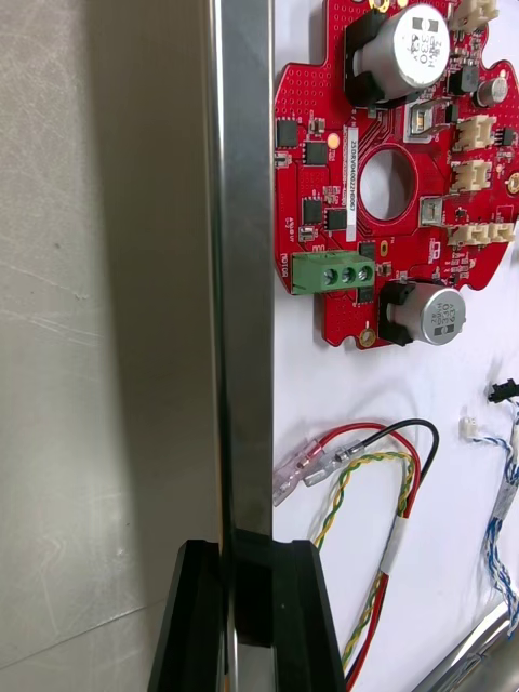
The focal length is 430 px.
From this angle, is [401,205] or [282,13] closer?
[282,13]

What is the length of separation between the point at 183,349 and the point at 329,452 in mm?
66

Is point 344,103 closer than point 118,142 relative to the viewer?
No

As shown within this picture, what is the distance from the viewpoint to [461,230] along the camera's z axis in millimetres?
135

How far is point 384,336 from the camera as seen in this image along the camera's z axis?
0.134 meters

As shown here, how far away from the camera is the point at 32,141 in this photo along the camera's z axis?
87 mm

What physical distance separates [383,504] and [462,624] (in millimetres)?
120

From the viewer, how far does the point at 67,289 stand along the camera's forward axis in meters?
0.097

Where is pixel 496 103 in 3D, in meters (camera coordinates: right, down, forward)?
(0.075, -0.074, 0.129)

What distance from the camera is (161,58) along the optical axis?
97 millimetres

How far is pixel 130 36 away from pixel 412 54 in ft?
0.213

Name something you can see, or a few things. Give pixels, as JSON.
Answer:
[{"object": "metal tray", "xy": [242, 270]}]

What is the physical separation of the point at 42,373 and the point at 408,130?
0.119 meters

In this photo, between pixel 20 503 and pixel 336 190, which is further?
pixel 336 190

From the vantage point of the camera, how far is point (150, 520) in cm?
12.4

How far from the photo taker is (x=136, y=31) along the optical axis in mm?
93

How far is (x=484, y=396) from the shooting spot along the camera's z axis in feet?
0.612

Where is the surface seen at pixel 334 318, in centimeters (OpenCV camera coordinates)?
(2.5, -0.8, 12.9)
